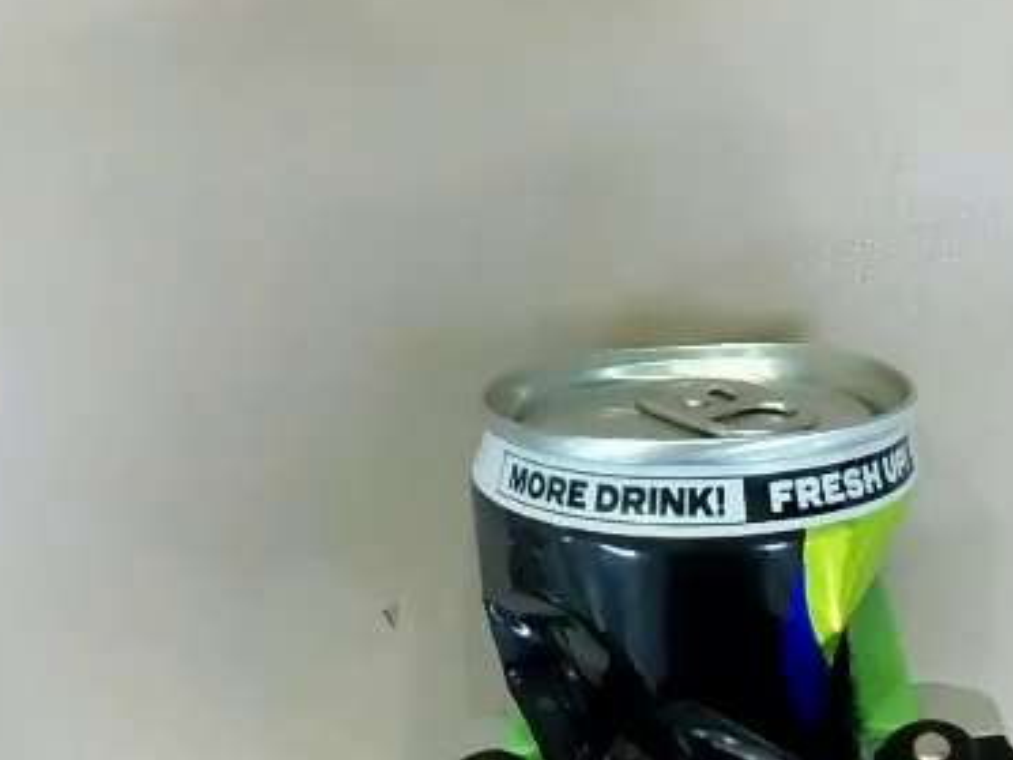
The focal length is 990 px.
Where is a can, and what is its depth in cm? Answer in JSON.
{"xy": [693, 508], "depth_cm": 10.0}
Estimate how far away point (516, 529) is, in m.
0.107
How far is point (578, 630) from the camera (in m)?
0.106
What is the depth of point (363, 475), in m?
0.154
